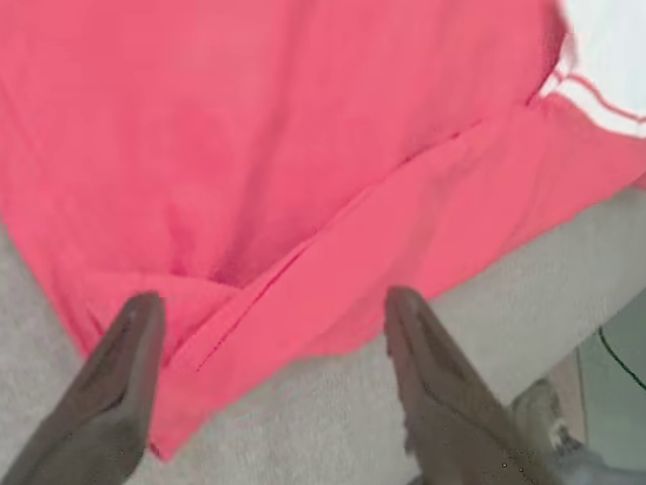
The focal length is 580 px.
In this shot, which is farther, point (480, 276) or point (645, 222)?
point (645, 222)

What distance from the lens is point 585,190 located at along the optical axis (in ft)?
1.078

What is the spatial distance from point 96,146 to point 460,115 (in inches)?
6.71

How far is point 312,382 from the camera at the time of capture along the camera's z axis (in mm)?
239

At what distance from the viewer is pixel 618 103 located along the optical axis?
1.114 ft

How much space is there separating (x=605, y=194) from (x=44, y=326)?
1.006 feet

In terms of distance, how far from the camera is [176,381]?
171 mm

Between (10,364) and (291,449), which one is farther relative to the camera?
(291,449)

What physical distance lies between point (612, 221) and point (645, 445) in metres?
0.870

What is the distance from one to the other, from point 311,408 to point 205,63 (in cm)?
14.4

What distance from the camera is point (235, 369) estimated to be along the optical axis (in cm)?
18.4

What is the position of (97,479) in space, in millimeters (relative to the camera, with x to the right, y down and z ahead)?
(-29, 30, 70)

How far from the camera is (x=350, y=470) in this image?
0.889ft

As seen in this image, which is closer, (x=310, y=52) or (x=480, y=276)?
(x=310, y=52)

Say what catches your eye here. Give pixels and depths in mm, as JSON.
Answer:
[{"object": "garment", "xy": [249, 43], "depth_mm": 201}]

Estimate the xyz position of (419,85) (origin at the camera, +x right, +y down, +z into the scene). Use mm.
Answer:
(41, -68, 254)

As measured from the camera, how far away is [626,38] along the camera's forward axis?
0.342 meters

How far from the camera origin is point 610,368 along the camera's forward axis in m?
1.113
